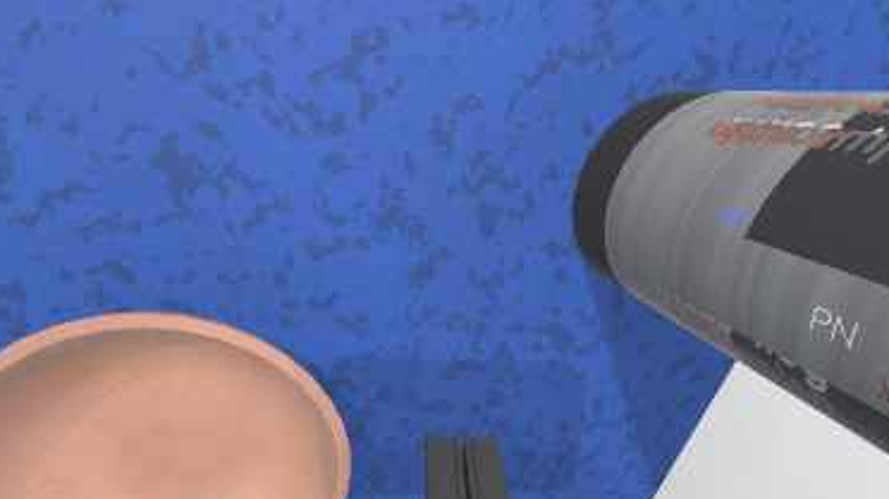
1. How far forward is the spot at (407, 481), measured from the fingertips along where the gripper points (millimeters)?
25 mm
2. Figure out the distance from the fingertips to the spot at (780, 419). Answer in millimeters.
382 mm
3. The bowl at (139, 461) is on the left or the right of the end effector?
left
